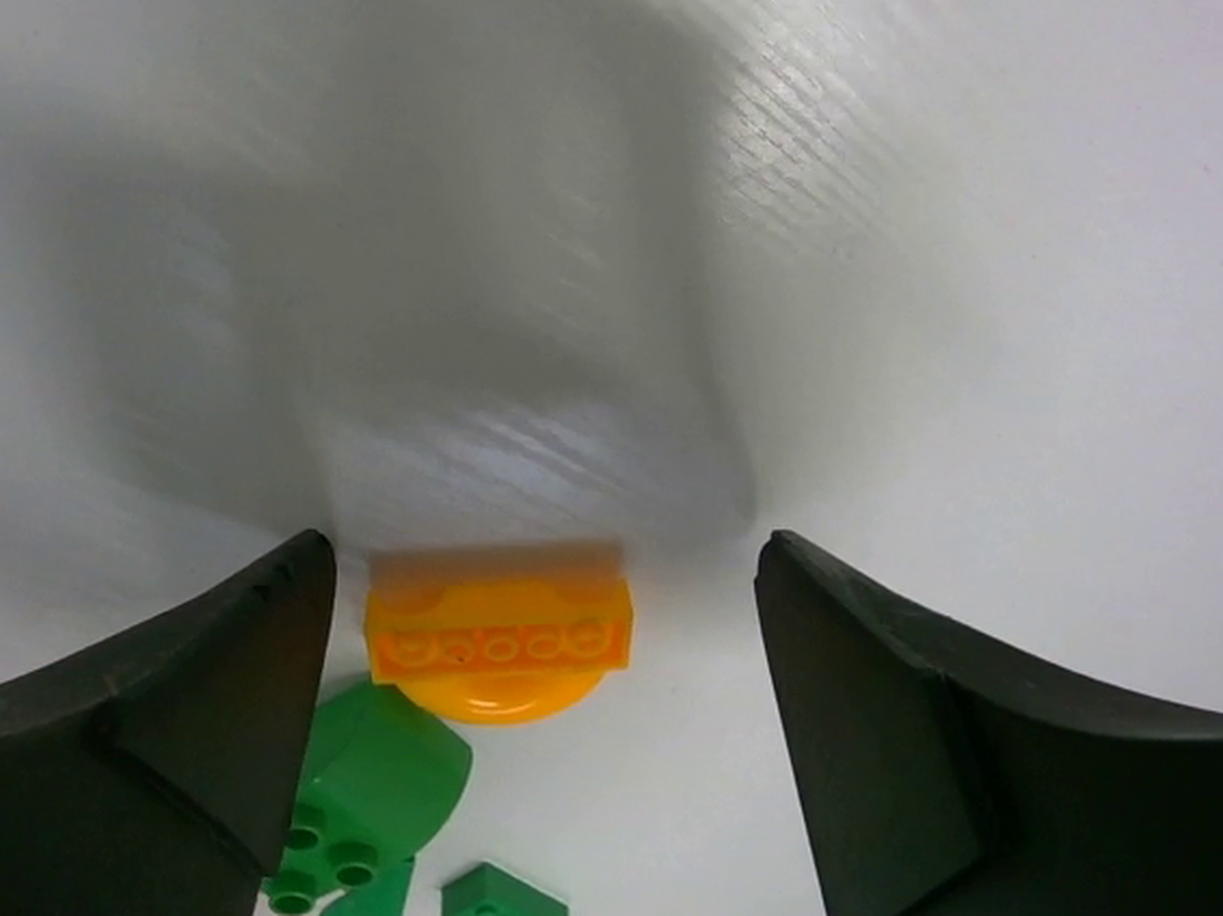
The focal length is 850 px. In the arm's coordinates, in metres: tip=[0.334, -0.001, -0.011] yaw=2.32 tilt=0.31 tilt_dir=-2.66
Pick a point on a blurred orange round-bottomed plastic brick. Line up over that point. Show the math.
Blurred orange round-bottomed plastic brick: pixel (498, 649)
Going straight down, the gripper lands at: (541, 534)
Error right in the image ≈ -0.009 m
Error up in the image ≈ -0.018 m
Image right, in the arm's axes = (cos(yaw), sin(yaw)) = (cos(2.32), sin(2.32)) = (-0.681, 0.732)
Image up, in the arm's axes = (-sin(yaw), cos(yaw)) = (-0.732, -0.681)
Move = error right × image right + error up × image up = -0.009 × (-0.681, 0.732) + (-0.018) × (-0.732, -0.681) = (0.019, 0.006) m
Goal = tip + move = (0.334, -0.001) + (0.019, 0.006) = (0.353, 0.005) m
Length of the move = √(0.019² + 0.006²) = 0.01992 m
Lined up already (within 0.02 m)? 0.01992 < 0.02, so yes
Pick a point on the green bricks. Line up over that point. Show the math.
Green bricks: pixel (374, 780)
Going straight down, the gripper lands at: (541, 534)
Error right in the image ≈ -0.034 m
Error up in the image ≈ -0.047 m
Image right, in the arm's axes = (cos(yaw), sin(yaw)) = (cos(2.32), sin(2.32)) = (-0.681, 0.732)
Image up, in the arm's axes = (-sin(yaw), cos(yaw)) = (-0.732, -0.681)
Move = error right × image right + error up × image up = -0.034 × (-0.681, 0.732) + (-0.047) × (-0.732, -0.681) = (0.058, 0.007) m
Goal = tip + move = (0.334, -0.001) + (0.058, 0.007) = (0.392, 0.006) m
Length of the move = √(0.058² + 0.007²) = 0.058 m
Lined up already (within 0.02 m)? 0.058 ≥ 0.02, so no
